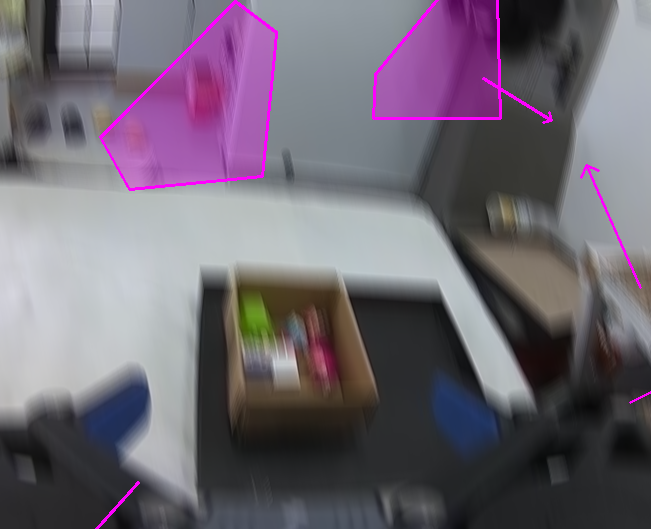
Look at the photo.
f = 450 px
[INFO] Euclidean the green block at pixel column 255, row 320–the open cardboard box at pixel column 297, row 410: 0.149 meters
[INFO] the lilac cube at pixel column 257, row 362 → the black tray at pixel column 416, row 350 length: 0.265 meters
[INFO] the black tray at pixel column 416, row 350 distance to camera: 0.660 meters
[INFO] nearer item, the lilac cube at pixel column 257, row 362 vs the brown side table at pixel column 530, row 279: the lilac cube
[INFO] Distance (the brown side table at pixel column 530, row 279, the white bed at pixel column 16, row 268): 1.039 meters
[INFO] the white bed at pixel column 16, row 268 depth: 0.589 meters
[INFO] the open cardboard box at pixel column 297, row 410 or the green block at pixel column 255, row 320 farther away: the green block
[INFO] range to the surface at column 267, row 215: 0.871 meters
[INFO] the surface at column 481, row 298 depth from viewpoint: 0.898 meters
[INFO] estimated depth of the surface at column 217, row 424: 0.480 meters
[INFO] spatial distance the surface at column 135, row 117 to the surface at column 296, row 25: 1.119 meters
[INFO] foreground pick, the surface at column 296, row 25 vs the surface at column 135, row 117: the surface at column 296, row 25
